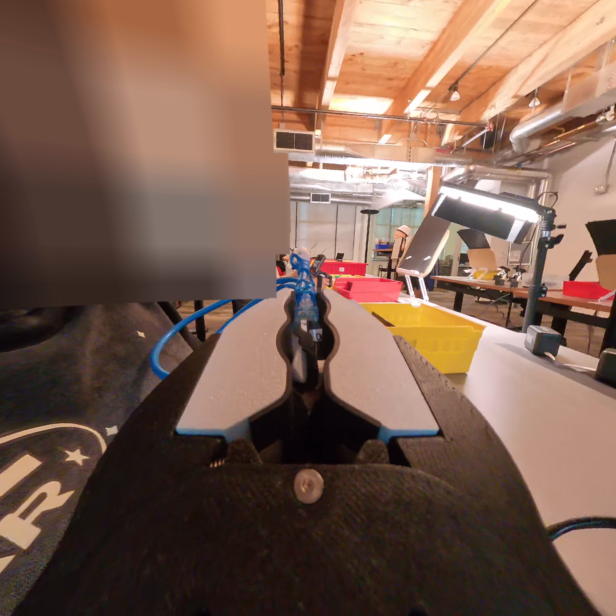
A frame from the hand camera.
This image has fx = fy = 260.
Please compare point (605, 192) and point (24, 342) and say which is nearer to the camera.
Answer:
point (24, 342)
Please compare point (373, 153) and point (357, 423) and say which is nearer to the camera.
Answer:
point (357, 423)
Please compare point (423, 157) and point (469, 270) and say which is nearer to the camera.
Answer:
point (469, 270)
